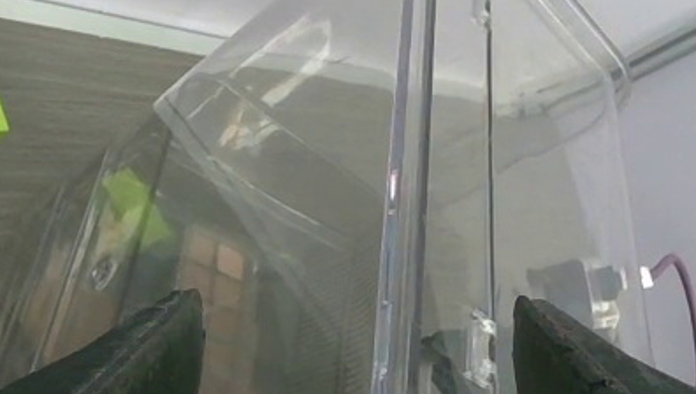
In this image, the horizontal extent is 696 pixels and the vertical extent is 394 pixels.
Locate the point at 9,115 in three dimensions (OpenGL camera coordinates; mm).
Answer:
(-213, 51, -483)

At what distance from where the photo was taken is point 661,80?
3.259 ft

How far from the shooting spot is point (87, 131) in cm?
51.8

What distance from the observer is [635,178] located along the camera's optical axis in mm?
1012

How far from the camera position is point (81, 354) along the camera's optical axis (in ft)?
0.347

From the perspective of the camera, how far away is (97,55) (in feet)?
1.803

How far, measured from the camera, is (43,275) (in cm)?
43.7

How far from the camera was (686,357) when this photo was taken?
95.7cm

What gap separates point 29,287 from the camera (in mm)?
438

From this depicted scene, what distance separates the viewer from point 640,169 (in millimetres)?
1008

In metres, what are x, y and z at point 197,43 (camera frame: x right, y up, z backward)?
(-0.123, 0.126, -0.630)

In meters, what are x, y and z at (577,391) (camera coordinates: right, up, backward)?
(0.030, -0.026, -0.099)
